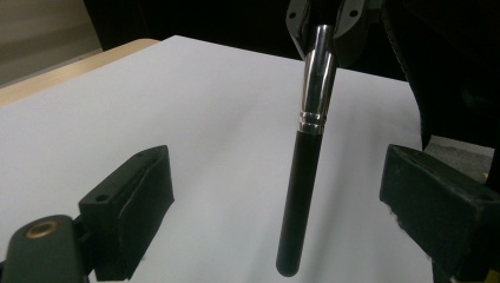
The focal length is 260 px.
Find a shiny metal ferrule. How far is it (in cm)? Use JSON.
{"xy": [320, 70], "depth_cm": 10.3}
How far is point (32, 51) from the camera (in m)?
1.297
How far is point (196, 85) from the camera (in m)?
0.396
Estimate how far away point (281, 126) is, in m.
0.320
